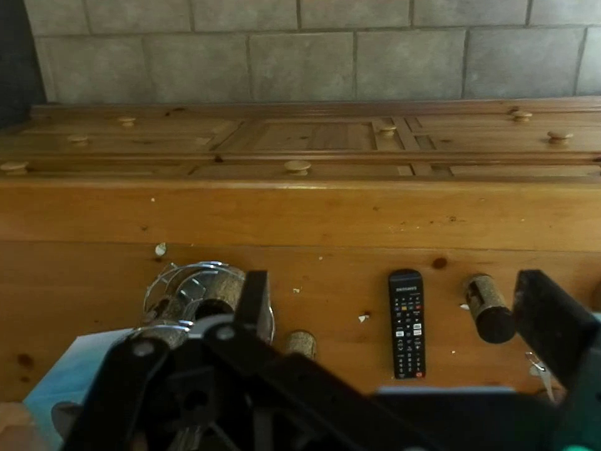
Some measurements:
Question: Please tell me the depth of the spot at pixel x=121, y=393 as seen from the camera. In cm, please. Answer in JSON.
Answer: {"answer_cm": 9.3}

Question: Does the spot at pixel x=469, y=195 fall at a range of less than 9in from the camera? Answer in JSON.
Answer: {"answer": false}

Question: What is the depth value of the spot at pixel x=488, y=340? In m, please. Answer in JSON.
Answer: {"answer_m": 0.517}

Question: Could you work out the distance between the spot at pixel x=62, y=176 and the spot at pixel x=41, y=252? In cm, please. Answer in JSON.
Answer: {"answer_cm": 11.3}

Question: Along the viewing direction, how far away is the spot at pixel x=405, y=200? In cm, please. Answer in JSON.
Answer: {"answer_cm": 55.4}

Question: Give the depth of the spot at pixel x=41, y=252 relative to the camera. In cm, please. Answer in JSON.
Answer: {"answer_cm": 63.5}

